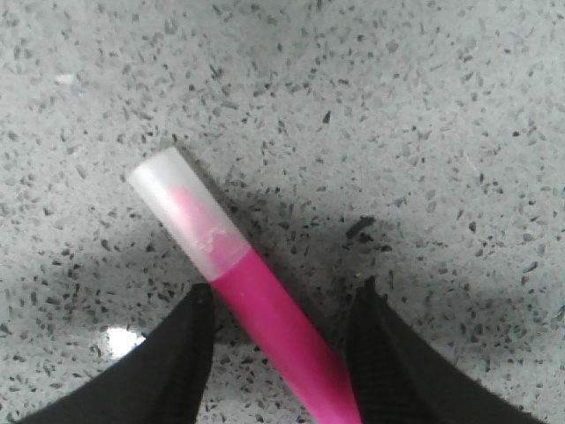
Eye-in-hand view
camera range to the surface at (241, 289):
11.4 cm
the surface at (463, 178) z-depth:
12.9 cm
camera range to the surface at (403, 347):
8.4 cm
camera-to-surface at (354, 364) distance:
11.0 cm
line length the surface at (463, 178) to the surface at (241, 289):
7.2 cm
